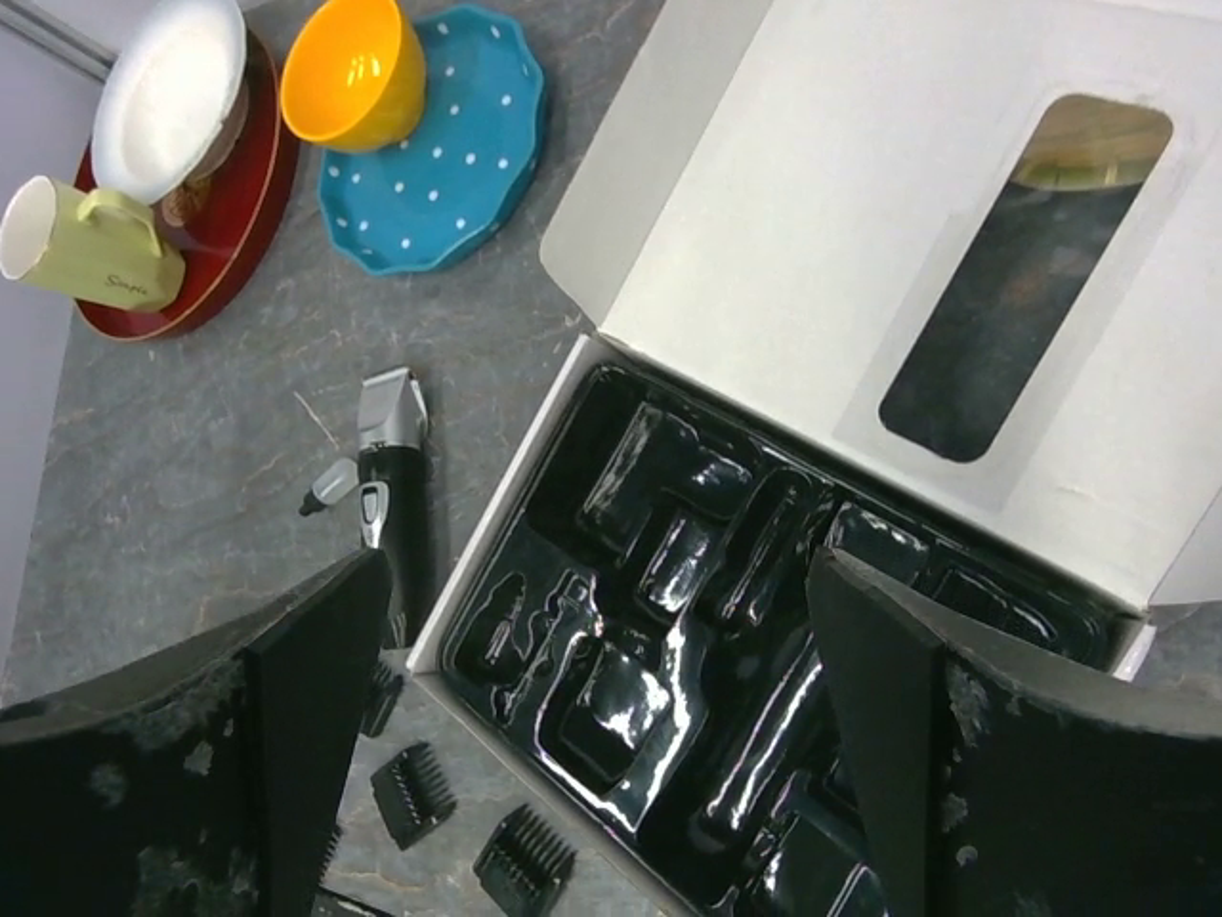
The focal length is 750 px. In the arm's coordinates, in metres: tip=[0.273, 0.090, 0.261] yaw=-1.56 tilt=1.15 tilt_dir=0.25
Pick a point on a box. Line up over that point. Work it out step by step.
Box: at (799, 167)
Spot straight below the gripper: (812, 596)
Gap right in the picture ~ 0.010 m
Gap up in the picture ~ 0.192 m
Picture right, in the arm's axes = (cos(yaw), sin(yaw)) = (cos(-1.56), sin(-1.56)) = (0.011, -1.000)
Picture up, in the arm's axes = (-sin(yaw), cos(yaw)) = (1.000, 0.011)
Move = gap right * picture right + gap up * picture up = 0.010 * (0.011, -1.000) + 0.192 * (1.000, 0.011) = (0.192, -0.008) m
Target = tip + move = (0.273, 0.090) + (0.192, -0.008) = (0.465, 0.082) m
Length of the move = sqrt(0.192**2 + (-0.008)**2) = 0.192 m
Lined up before moving (within 0.02 m)? 0.192 >= 0.02, so no
